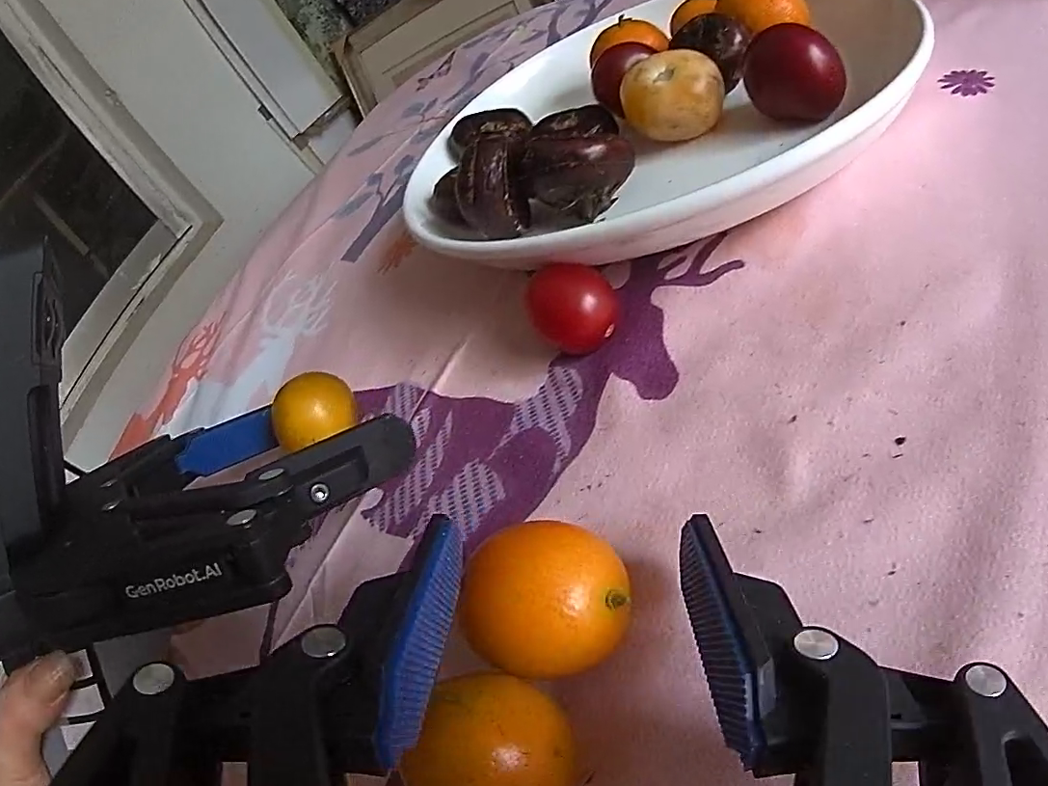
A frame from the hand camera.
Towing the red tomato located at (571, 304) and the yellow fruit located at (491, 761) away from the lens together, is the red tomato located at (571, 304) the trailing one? No
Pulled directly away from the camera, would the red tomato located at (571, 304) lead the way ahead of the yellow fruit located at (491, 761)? Yes
